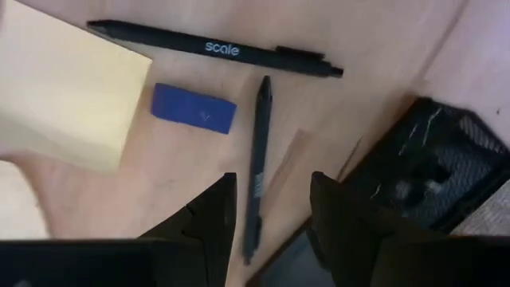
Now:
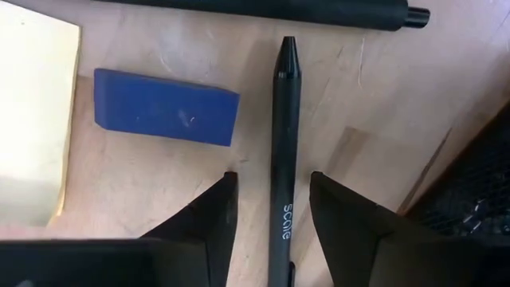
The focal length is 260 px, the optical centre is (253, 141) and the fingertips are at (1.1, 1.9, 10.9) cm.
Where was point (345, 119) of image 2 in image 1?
[298, 125]
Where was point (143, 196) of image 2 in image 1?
[170, 163]
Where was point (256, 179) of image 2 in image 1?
[241, 158]
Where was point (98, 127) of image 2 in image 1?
[152, 116]
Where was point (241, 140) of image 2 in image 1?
[234, 132]
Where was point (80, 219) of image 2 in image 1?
[127, 174]
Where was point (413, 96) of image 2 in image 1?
[339, 113]
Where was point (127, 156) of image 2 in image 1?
[164, 136]
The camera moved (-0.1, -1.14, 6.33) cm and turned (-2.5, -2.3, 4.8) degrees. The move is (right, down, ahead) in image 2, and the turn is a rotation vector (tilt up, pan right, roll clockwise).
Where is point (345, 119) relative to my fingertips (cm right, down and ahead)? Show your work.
Match in image 1: (298, 125)
Lens distortion: small
Corrected for the turn = (298, 125) rotated by (2.5, 2.3, -4.8) degrees = (307, 109)
Shift in x = 307 - 345 = -38 px
Pixels from centre = 307 - 253 = 54 px
Depth = (focal length * move right - pixels from centre * move ahead) / shift = (260 * (-0.1) - 54 * 6.33) / (-38) = (-26 - 341.82) / (-38) = -367.82 / (-38) = 9.7 cm
Right of the camera = (x - centre x) * depth / focal length = (345 - 253) * 9.7 / 260 = 3.4 cm
Down from the camera = (y - centre y) * depth / focal length = (119 - 141) * 9.7 / 260 = -0.8 cm
From the fingertips = (right, down, depth) - fingertips = (3.4, -0.8, 9.7) - (1.1, 1.9, 10.9) = (2.3, -2.7, -1.2) cm
Would the fingertips close on that exact spot? no
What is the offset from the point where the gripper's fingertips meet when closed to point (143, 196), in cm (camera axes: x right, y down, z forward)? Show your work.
Match in image 1: (170, 163)
Lens distortion: small
Corrected for the turn = (170, 163) rotated by (2.5, 2.3, -4.8) degrees = (183, 158)
Shift in x = 183 - 143 = 40 px
Pixels from centre = 183 - 253 = -70 px
Depth = (focal length * move right - pixels from centre * move ahead) / shift = (260 * (-0.1) - (-70) * 6.33) / 40 = (-26 - (-443.1)) / 40 = 417.1 / 40 = 10.4 cm
Right of the camera = (x - centre x) * depth / focal length = (143 - 253) * 10.4 / 260 = -4.4 cm
Down from the camera = (y - centre y) * depth / focal length = (196 - 141) * 10.4 / 260 = 2.2 cm
From the fingertips = (right, down, depth) - fingertips = (-4.4, 2.2, 10.4) - (1.1, 1.9, 10.9) = (-5.5, 0.3, -0.5) cm
Would the fingertips close on that exact spot? no
